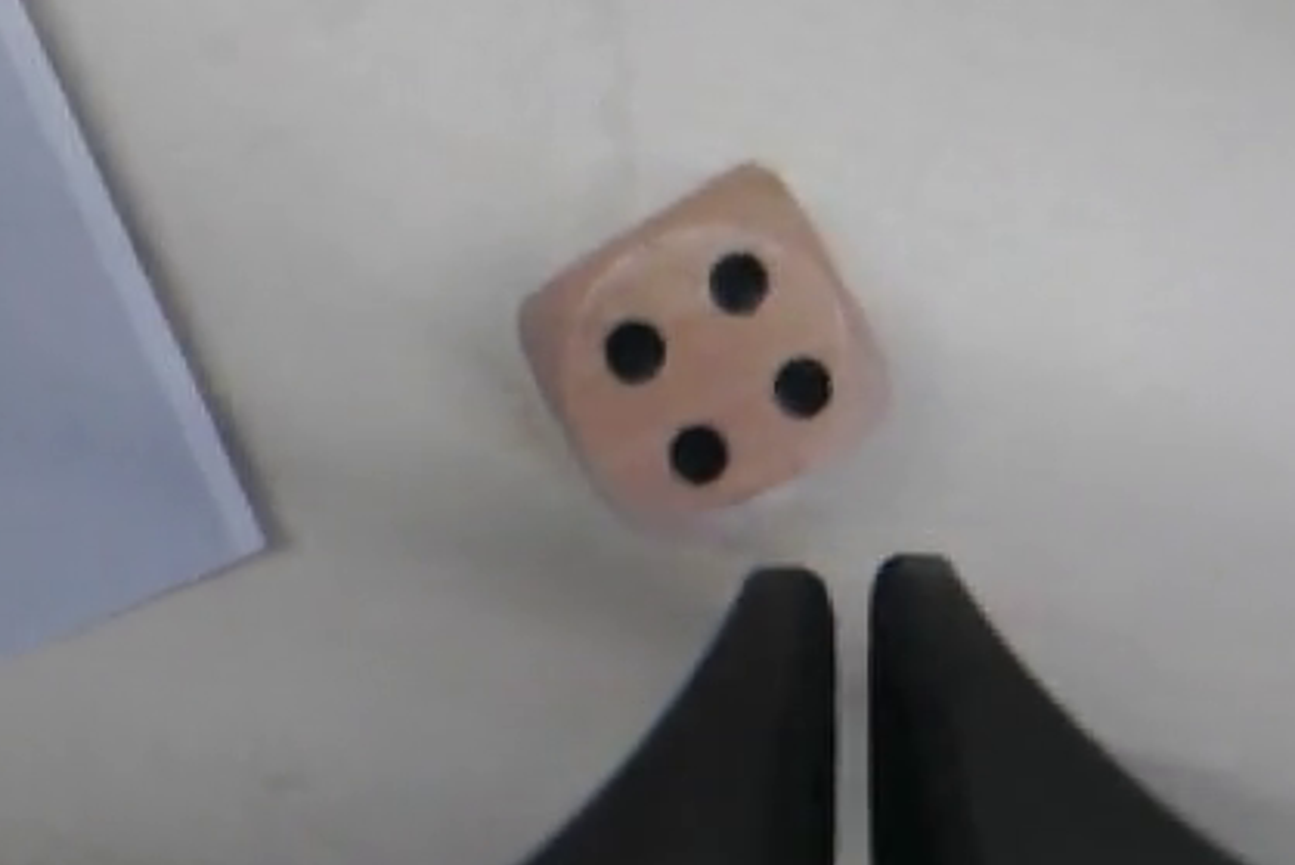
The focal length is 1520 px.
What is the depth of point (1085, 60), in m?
0.168
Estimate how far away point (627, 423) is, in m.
0.140
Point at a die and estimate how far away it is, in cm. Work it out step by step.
Pixel: (704, 379)
Opposite edges: (565, 435), (841, 282)
Size in the image = sqrt((841 - 565)**2 + (435 - 282)**2) = 316 px
Physical size ~ 2.9 cm
Depth = focal length * physical size / size in the image = 1520 * 2.9 / 316 = 13.9 cm
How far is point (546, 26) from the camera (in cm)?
16.5
